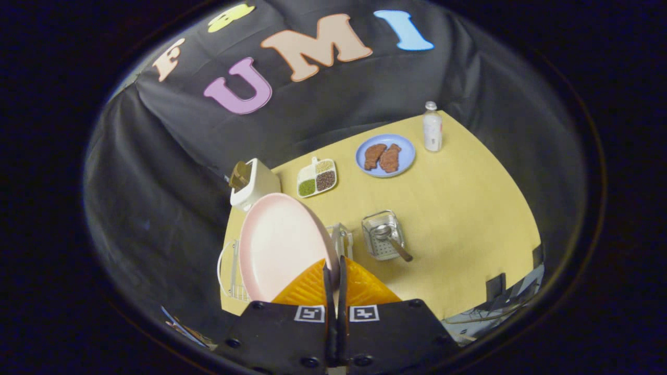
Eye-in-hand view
| camera-to-pixel <459, 297> distance | 24.5 centimetres |
| pixel <243, 307> or pixel <280, 299> farther away | pixel <243, 307> |
| depth to pixel <263, 89> | 54.6 centimetres |
| pixel <342, 144> range from camera | 68.8 centimetres |
| spatial distance pixel <243, 307> to pixel <263, 89> | 101.7 centimetres |
